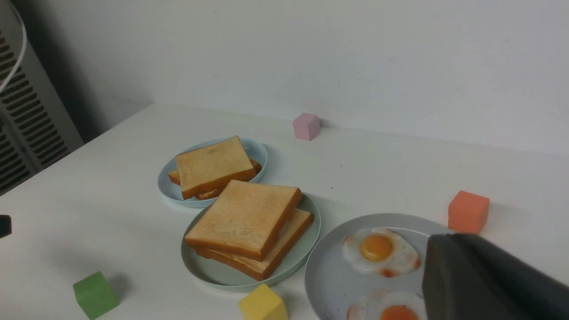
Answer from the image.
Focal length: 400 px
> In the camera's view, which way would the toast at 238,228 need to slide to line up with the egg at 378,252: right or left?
right
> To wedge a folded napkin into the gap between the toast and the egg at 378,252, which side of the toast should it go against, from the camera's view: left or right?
right
